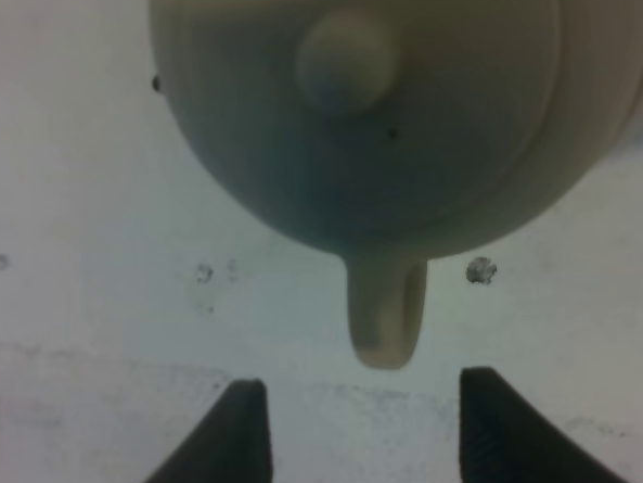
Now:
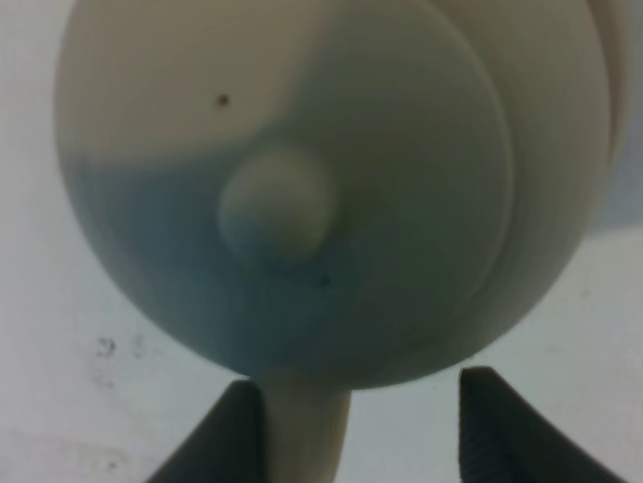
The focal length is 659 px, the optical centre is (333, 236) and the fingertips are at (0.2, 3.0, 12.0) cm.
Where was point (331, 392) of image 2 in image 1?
[396, 257]
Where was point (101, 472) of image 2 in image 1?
[206, 393]
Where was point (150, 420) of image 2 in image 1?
[247, 341]
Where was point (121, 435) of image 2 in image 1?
[223, 357]
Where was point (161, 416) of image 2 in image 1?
[256, 336]
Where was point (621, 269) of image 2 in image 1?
out of view
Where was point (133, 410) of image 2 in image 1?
[232, 332]
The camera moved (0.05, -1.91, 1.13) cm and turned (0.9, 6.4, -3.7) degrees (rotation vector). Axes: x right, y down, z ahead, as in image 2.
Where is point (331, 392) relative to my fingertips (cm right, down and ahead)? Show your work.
Same point in image 1: (396, 257)
Lens distortion: small
Corrected for the turn = (396, 257) rotated by (-0.9, -6.4, 3.7) degrees = (320, 269)
Disparity in y = 269 - 392 = -123 px
Pixels from centre = 269 - 236 = 33 px
Depth = (focal length × move down - pixels from centre × move ahead) / disparity = (659 × (-1.91) - 33 × 1.13) / (-123) = (-1258.69 - 37.29) / (-123) = -1295.98 / (-123) = 10.5 cm
Right of the camera = (x - centre x) × depth / focal length = (331 - 333) × 10.5 / 659 = 0.0 cm
Down from the camera = (y - centre y) × depth / focal length = (392 - 236) × 10.5 / 659 = 2.5 cm
From the fingertips = (right, down, depth) - fingertips = (0.0, 2.5, 10.5) - (0.2, 3.0, 12.0) = (-0.2, -0.5, -1.5) cm
Would the fingertips close on that exact spot? yes
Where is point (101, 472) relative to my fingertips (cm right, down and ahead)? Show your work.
Same point in image 1: (206, 393)
Lens distortion: small
Corrected for the turn = (206, 393) rotated by (-0.9, -6.4, 3.7) degrees = (116, 398)
Disparity in y = 398 - 472 = -74 px
Pixels from centre = 398 - 236 = 162 px
Depth = (focal length × move down - pixels from centre × move ahead) / disparity = (659 × (-1.91) - 162 × 1.13) / (-74) = (-1258.69 - 183.06) / (-74) = -1441.75 / (-74) = 19.5 cm
Right of the camera = (x - centre x) × depth / focal length = (101 - 333) × 19.5 / 659 = -6.9 cm
Down from the camera = (y - centre y) × depth / focal length = (472 - 236) × 19.5 / 659 = 7.0 cm
From the fingertips = (right, down, depth) - fingertips = (-6.9, 7.0, 19.5) - (0.2, 3.0, 12.0) = (-7.1, 4.0, 7.5) cm
Would the fingertips close on that exact spot? no
